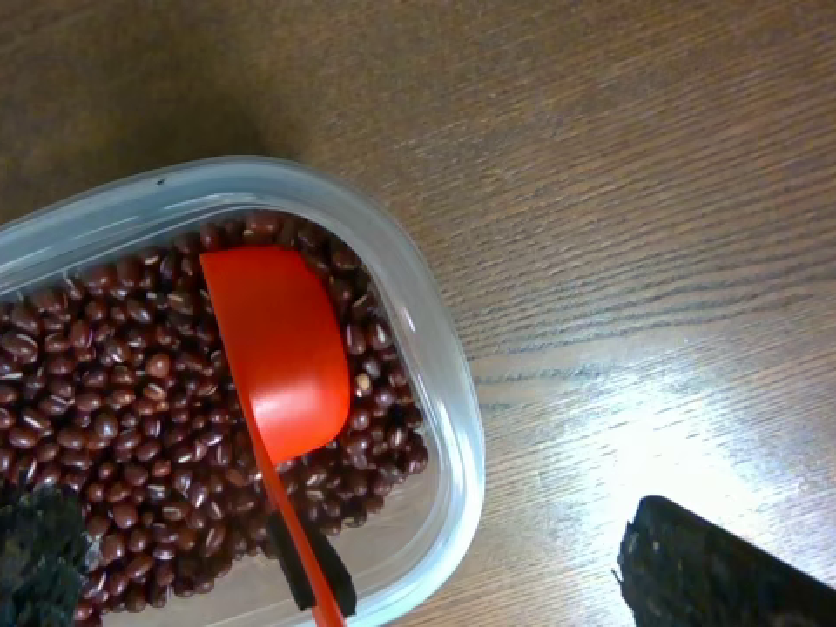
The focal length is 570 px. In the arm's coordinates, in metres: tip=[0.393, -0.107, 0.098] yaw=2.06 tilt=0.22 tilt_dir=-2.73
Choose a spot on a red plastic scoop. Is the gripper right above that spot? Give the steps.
Red plastic scoop: at (276, 321)
Where the gripper would land: (359, 395)
Offset right in the picture ≈ -0.021 m
Offset up in the picture ≈ 0.022 m
Picture right, in the arm's axes = (cos(yaw), sin(yaw)) = (cos(2.06), sin(2.06)) = (-0.470, 0.883)
Picture up, in the arm's axes = (-sin(yaw), cos(yaw)) = (-0.883, -0.470)
Move = offset right × picture right + offset up × picture up = -0.021 × (-0.470, 0.883) + 0.022 × (-0.883, -0.470) = (-0.010, -0.029) m
Goal = tip + move = (0.393, -0.107) + (-0.010, -0.029) = (0.383, -0.136) m
Distance to move = √((-0.010)² + (-0.029)²) = 0.031 m
Lined up (within 0.02 m)? 0.031 ≥ 0.02, so no
